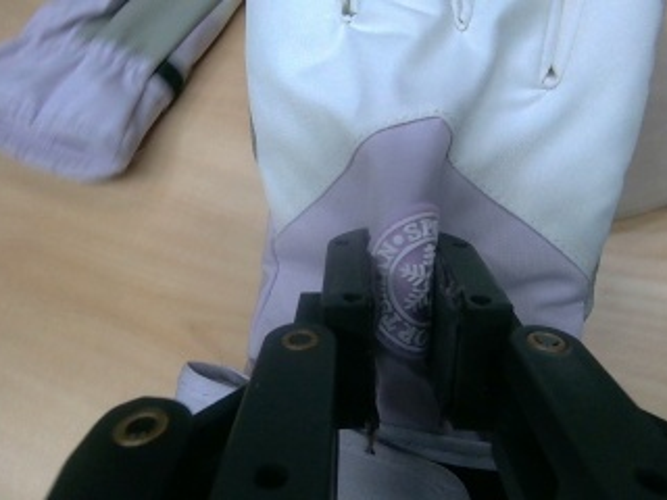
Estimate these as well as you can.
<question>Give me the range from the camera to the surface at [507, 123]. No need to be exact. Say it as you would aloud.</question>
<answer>Ten centimetres</answer>
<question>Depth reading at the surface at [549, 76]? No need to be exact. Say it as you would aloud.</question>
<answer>Ten centimetres</answer>
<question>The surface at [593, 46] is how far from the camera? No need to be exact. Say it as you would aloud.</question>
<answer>Ten centimetres</answer>
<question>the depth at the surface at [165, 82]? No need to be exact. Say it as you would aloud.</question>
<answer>Twenty-five centimetres</answer>
